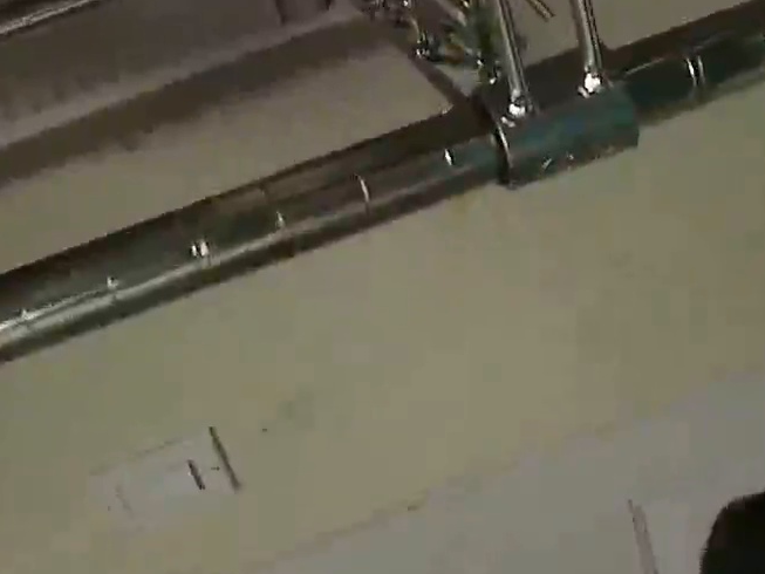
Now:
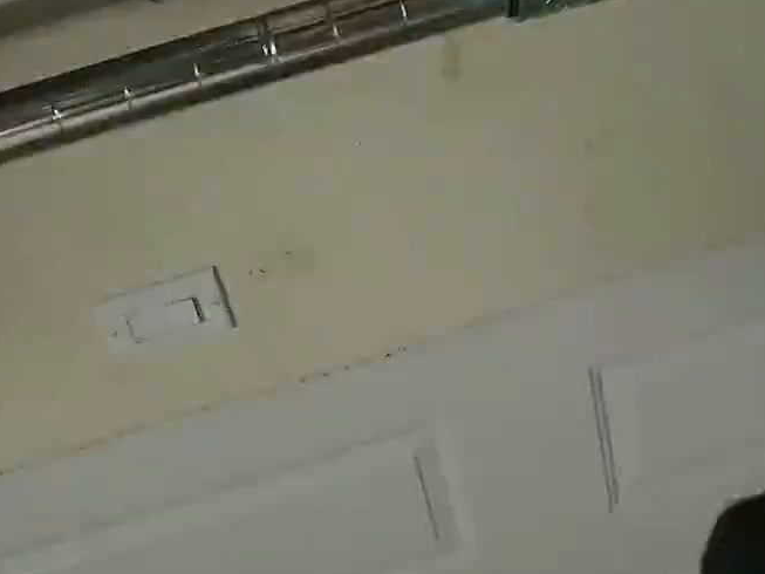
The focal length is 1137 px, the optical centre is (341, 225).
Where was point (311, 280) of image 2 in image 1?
[318, 434]
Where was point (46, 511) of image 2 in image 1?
out of view
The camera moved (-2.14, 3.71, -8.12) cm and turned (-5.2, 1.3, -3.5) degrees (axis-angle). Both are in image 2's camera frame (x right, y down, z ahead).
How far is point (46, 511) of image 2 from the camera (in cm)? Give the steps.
Match in image 1: out of view, so can't triangulate
Estimated depth: about 115.3 cm
